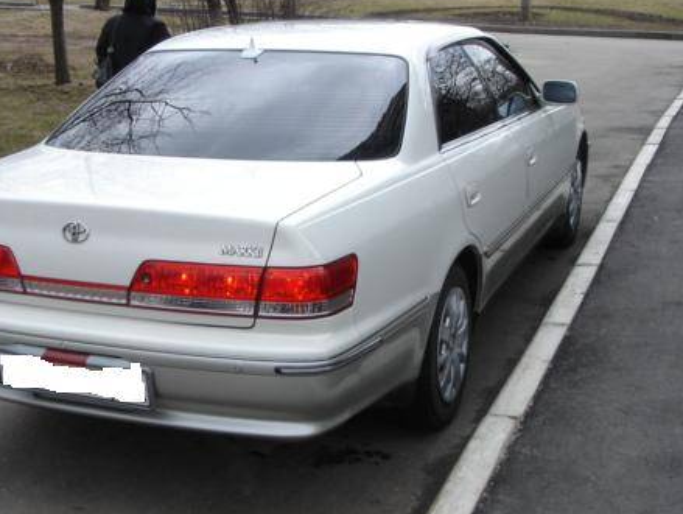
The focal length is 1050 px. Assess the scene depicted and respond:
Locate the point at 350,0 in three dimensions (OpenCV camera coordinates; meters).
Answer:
(0.42, -11.53, 47.47)

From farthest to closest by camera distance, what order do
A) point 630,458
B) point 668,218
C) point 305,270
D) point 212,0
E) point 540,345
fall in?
point 212,0 → point 668,218 → point 540,345 → point 630,458 → point 305,270

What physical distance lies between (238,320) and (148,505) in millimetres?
858

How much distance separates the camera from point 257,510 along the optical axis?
12.0 feet

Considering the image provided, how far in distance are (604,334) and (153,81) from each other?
2.63 m

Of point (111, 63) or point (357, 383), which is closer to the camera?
point (357, 383)

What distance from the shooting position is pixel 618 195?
9041 millimetres

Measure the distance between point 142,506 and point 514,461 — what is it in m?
1.39

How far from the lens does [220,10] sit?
17.8 metres

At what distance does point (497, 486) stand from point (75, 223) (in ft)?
5.73

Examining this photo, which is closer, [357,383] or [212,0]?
[357,383]

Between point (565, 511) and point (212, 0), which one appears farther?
point (212, 0)

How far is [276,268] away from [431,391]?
3.59 ft

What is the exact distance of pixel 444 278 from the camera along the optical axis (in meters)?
4.07

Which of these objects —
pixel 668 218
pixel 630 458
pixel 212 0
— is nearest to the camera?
pixel 630 458

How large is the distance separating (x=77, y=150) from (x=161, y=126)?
0.36 m

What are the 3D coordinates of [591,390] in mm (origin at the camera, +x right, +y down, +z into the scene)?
(1122, 596, 4690)

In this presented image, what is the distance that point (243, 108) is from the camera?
431cm

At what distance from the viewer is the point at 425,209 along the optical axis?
397 cm

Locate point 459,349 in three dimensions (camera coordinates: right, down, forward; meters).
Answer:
(0.50, 0.39, 4.40)

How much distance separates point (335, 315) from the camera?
11.0 ft

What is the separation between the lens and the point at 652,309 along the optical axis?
5.87 m

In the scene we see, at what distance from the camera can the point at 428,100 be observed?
4.37 meters
